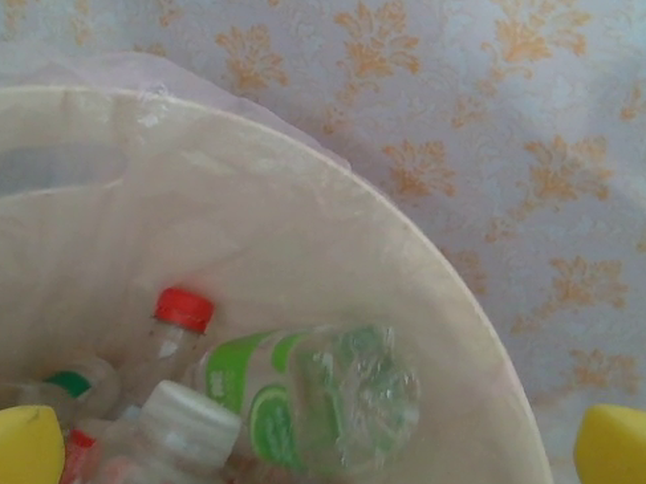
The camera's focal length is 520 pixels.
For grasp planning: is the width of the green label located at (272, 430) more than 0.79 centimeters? Yes.
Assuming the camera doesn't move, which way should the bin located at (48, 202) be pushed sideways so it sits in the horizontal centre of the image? Right.
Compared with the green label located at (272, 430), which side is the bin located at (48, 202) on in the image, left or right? Left.
